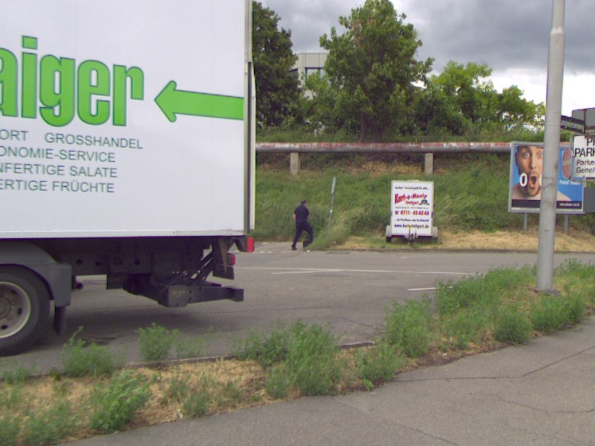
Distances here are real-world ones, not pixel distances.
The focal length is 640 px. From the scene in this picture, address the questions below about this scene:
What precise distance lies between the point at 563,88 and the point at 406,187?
13947 mm

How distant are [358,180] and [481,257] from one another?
13.5 metres

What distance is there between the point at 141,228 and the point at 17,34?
6.26 feet

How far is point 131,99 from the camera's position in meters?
6.04

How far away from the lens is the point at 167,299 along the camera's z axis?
6.77m

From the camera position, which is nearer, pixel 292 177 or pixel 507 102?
pixel 292 177

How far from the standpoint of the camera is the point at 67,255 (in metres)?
6.41

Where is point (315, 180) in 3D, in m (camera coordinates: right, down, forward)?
(0.97, -2.07, 31.77)

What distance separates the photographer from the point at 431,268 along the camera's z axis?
13999 mm

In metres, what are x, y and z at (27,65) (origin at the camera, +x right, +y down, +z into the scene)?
(-2.30, -1.30, 5.61)

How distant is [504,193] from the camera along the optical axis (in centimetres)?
2814

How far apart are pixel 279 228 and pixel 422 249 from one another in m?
7.73

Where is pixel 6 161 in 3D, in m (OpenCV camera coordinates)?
(-2.44, -0.50, 5.56)

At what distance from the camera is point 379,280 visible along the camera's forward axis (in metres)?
11.6

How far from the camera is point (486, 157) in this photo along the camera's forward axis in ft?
107

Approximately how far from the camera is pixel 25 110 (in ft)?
18.5

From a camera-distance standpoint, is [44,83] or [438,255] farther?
[438,255]

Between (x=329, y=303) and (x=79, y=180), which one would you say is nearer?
(x=79, y=180)

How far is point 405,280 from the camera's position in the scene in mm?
11522

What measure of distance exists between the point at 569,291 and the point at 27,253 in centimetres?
719

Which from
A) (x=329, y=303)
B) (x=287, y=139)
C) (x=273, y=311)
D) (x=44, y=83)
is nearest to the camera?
(x=44, y=83)

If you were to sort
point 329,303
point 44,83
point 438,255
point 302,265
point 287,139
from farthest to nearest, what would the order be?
1. point 287,139
2. point 438,255
3. point 302,265
4. point 329,303
5. point 44,83

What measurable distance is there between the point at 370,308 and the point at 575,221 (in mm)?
22110
